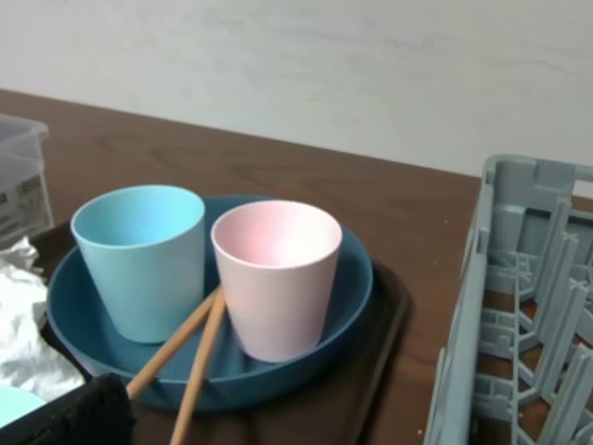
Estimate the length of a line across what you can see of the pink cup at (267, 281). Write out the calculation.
Actual size ≈ 6.4 cm
Edges: (224, 290), (336, 268)
Size in pixels = sqrt((336 - 224)^2 + (290 - 268)^2) = 114 px
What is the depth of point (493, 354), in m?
0.335
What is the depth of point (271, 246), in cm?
32.9
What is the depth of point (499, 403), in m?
0.290
